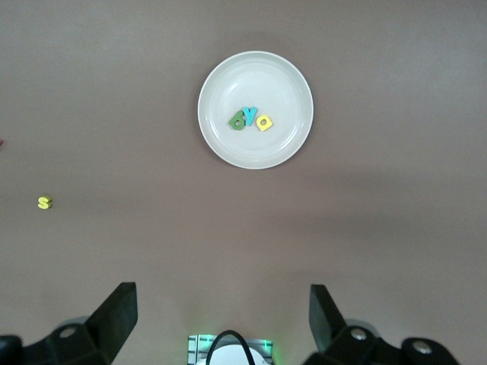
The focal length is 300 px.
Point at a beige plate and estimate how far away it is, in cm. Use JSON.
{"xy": [283, 80], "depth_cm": 50.3}
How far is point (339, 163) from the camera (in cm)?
55.4
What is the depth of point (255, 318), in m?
0.657
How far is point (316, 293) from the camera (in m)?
0.136
